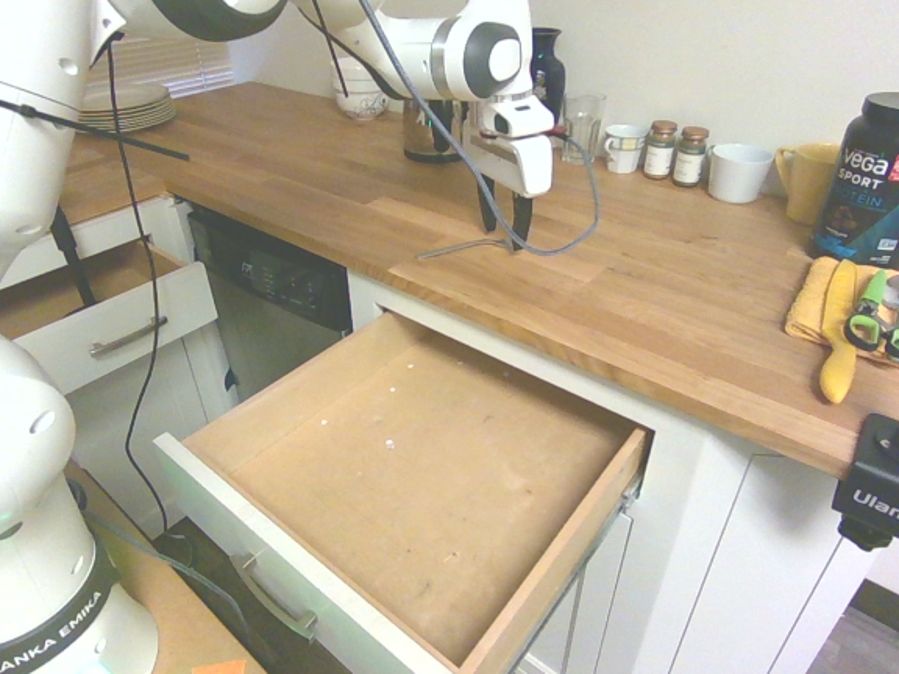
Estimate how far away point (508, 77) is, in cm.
71.9
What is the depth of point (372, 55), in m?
0.708
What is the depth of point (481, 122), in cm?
80.7
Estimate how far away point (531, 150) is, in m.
0.767
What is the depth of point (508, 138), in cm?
78.1
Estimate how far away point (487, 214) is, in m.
0.939
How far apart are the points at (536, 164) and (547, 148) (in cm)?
2.5
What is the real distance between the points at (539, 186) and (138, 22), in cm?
51.1
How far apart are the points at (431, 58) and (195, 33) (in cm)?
36.8
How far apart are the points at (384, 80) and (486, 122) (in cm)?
14.4
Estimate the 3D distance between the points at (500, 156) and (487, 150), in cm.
3.7
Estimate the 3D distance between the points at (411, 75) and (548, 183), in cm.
22.2
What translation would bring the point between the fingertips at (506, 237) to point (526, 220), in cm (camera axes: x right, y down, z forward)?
2.1, -1.8, -6.6
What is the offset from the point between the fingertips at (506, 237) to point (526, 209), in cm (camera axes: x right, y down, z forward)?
1.9, -3.1, -7.7
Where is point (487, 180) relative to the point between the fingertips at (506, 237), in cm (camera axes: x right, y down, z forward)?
-2.9, -8.6, -0.9
